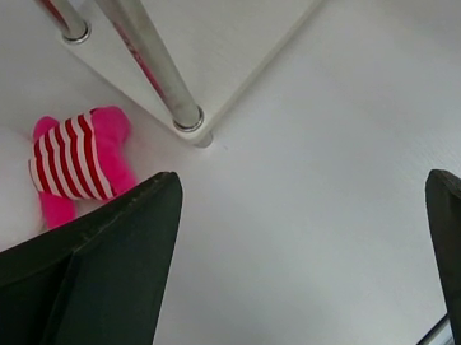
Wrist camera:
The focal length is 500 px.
### If the gripper were to line up with the pink stuffed toy near [4, 183], would it shift left or right?
left

### With 0.33 meters more along my pointing direction, would I still be short of the pink stuffed toy near [4, 183]?
no

